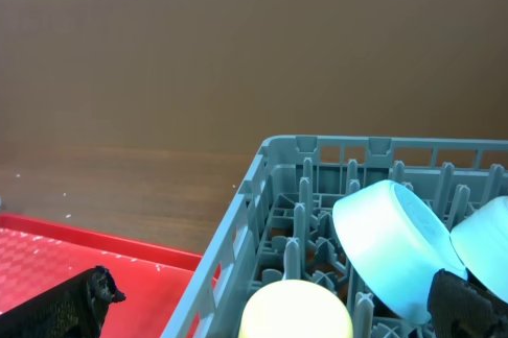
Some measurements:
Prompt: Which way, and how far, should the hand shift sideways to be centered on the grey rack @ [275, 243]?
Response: right: 0.6 centimetres

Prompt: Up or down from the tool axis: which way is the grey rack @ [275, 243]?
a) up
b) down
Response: b

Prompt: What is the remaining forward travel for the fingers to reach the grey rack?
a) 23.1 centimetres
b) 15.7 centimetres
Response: a

